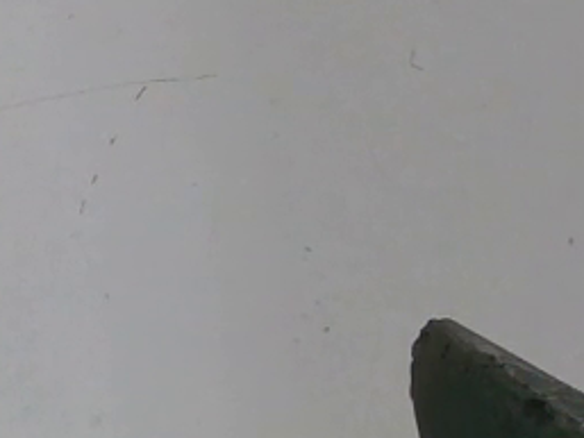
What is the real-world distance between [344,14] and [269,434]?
15.4 cm

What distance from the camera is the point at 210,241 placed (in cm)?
34.1

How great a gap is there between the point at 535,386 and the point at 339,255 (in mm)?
232

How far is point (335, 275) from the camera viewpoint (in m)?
0.349

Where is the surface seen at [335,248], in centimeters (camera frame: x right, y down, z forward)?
(1.4, 1.0, 35.0)

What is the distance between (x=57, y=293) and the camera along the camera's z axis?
1.069 ft

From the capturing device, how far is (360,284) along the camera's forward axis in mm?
350

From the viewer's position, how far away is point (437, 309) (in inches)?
13.97

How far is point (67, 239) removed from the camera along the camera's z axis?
12.98 inches

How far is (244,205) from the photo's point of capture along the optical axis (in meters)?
0.346

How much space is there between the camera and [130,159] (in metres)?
0.339

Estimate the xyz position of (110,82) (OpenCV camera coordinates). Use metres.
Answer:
(-0.065, -0.048, 0.342)

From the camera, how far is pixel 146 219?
33.7 centimetres

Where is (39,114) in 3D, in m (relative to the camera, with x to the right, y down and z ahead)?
(-0.089, -0.037, 0.335)

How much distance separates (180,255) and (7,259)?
0.195ft
